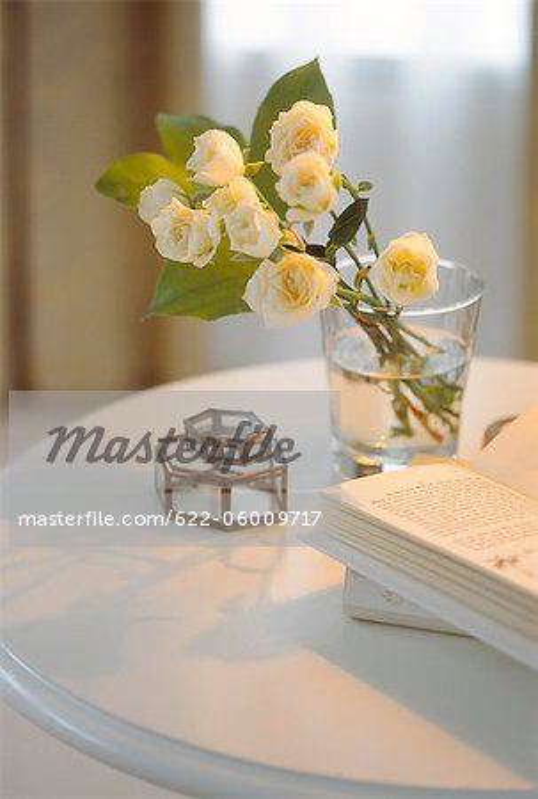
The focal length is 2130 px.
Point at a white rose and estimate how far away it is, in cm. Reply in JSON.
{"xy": [290, 288], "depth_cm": 94.9}
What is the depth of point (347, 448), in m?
1.112
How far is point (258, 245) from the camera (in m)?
0.937
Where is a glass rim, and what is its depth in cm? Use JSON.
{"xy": [432, 299], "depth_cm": 114.1}
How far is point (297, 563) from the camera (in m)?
1.030
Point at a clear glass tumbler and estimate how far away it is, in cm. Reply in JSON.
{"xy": [402, 379], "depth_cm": 108.2}
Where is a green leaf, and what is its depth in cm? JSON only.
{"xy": [274, 107], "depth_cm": 108.9}
